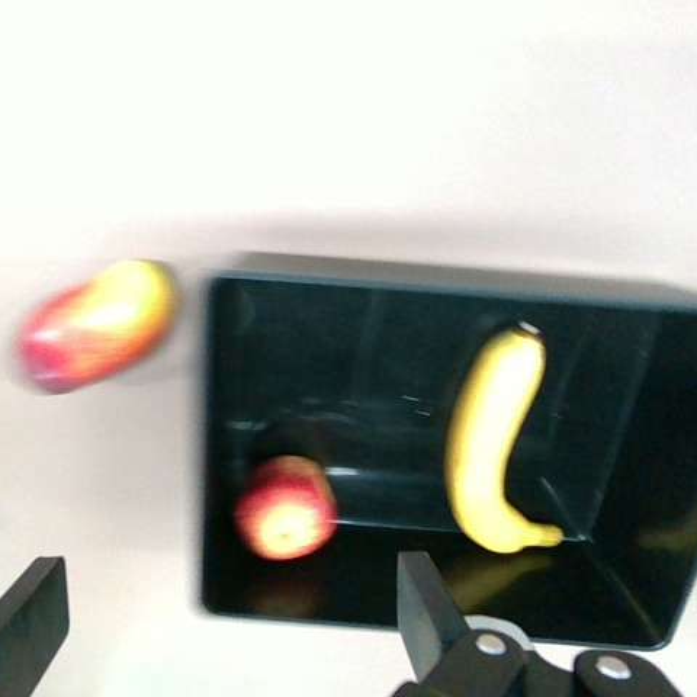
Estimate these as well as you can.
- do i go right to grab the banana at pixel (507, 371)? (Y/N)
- Y.
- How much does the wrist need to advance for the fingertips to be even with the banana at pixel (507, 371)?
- 0.217 m.
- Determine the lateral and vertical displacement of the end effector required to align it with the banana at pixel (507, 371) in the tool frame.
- 0.168 m to the right / 0.033 m up.
